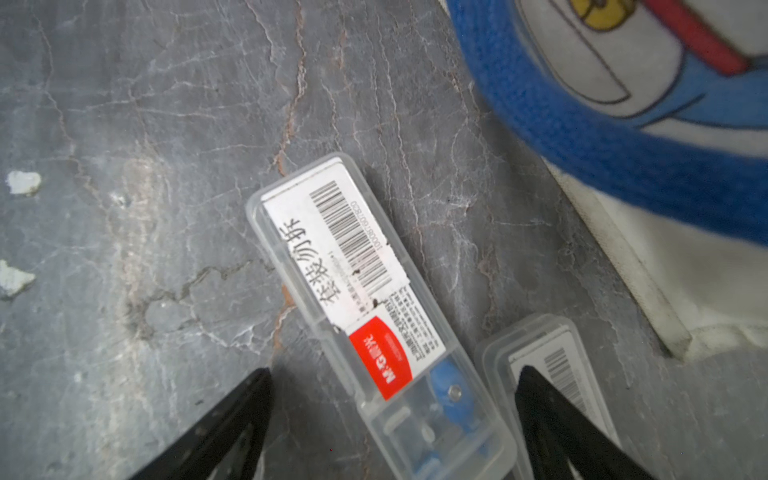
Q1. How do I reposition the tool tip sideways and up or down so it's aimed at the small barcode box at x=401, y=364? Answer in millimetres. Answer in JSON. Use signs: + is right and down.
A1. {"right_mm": 3, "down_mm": -11}

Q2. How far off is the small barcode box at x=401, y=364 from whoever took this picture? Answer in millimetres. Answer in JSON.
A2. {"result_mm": 91}

